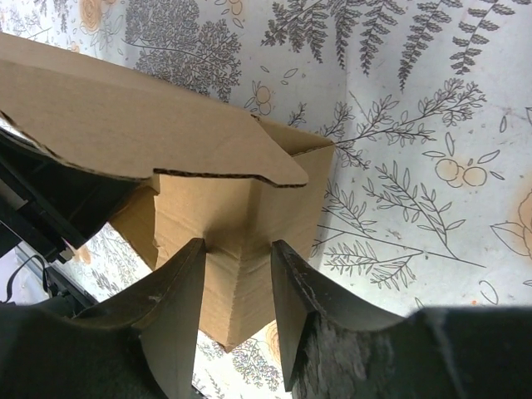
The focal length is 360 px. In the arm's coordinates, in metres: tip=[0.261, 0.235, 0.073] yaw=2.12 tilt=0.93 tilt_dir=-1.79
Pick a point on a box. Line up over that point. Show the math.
Box: at (247, 209)
Where the gripper would land: (237, 247)
Error right in the picture ~ 0.011 m
Error up in the picture ~ 0.020 m
Picture right, in the arm's axes = (cos(yaw), sin(yaw)) = (cos(2.12), sin(2.12)) = (-0.522, 0.853)
Picture up, in the arm's axes = (-sin(yaw), cos(yaw)) = (-0.853, -0.522)
Move = error right * picture right + error up * picture up = 0.011 * (-0.522, 0.853) + 0.020 * (-0.853, -0.522) = (-0.023, -0.001) m
Goal = tip + move = (0.261, 0.235) + (-0.023, -0.001) = (0.238, 0.234) m
Length of the move = sqrt((-0.023)**2 + (-0.001)**2) = 0.023 m
Lined up already (within 0.02 m)? 0.023 >= 0.02, so no
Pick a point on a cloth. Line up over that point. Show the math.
Cloth: at (437, 83)
Where the gripper would land: (237, 247)
Error right in the picture ~ 0.048 m
Error up in the picture ~ 0.065 m
Picture right, in the arm's axes = (cos(yaw), sin(yaw)) = (cos(2.12), sin(2.12)) = (-0.522, 0.853)
Picture up, in the arm's axes = (-sin(yaw), cos(yaw)) = (-0.853, -0.522)
Move = error right * picture right + error up * picture up = 0.048 * (-0.522, 0.853) + 0.065 * (-0.853, -0.522) = (-0.081, 0.007) m
Goal = tip + move = (0.261, 0.235) + (-0.081, 0.007) = (0.180, 0.242) m
Length of the move = sqrt((-0.081)**2 + 0.007**2) = 0.081 m
Lined up already (within 0.02 m)? 0.081 >= 0.02, so no
